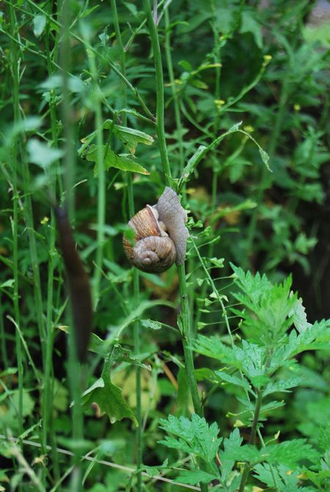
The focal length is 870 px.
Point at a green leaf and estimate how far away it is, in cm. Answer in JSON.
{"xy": [114, 161], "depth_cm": 51.7}
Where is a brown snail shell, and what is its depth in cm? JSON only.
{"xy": [158, 235], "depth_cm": 54.2}
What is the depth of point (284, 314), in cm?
46.7
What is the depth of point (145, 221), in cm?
54.5
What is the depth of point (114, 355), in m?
0.529
